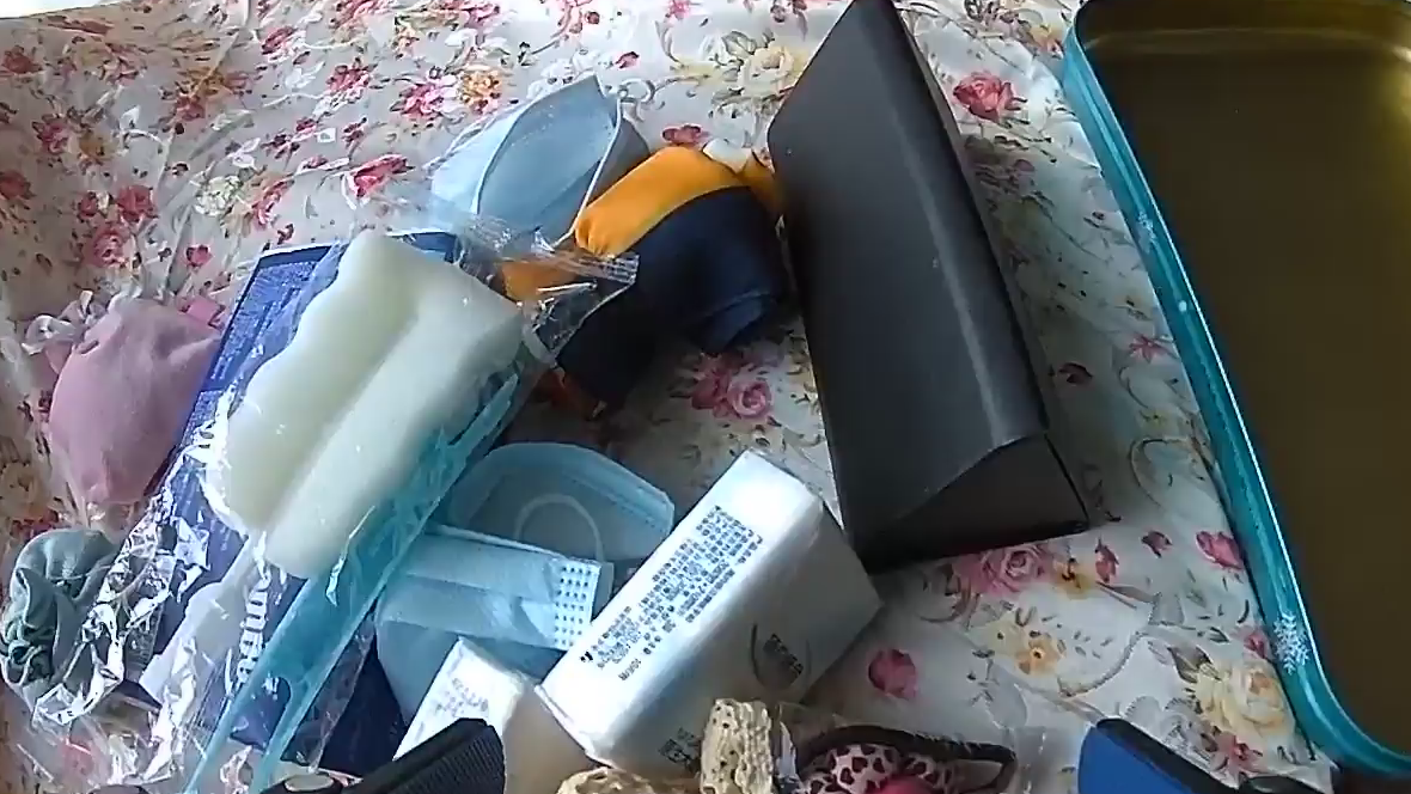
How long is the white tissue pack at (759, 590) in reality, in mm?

roughly 69 mm

